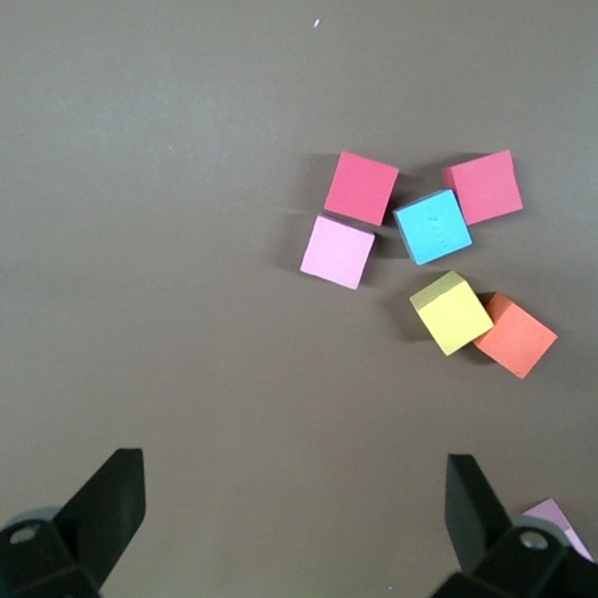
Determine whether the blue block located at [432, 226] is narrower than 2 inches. Nope.
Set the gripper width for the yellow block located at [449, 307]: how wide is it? 2.3 inches.
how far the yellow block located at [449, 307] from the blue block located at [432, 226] 3.4 inches.
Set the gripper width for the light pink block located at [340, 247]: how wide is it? 2.4 inches.
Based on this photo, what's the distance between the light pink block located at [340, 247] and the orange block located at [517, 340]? 8.3 inches.
